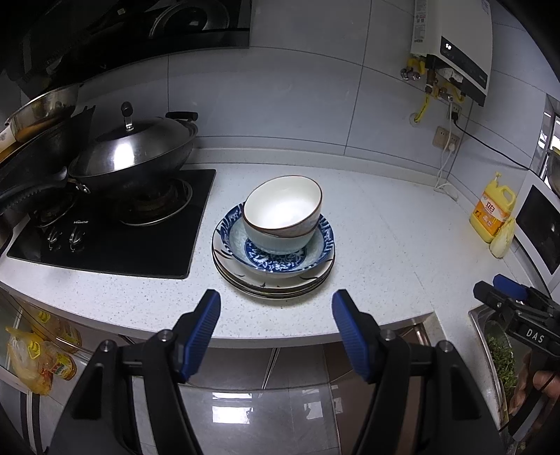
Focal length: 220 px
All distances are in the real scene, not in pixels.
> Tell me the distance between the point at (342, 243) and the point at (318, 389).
32.3 inches
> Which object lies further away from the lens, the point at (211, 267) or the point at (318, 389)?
the point at (318, 389)
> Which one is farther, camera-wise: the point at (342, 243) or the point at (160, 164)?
the point at (342, 243)
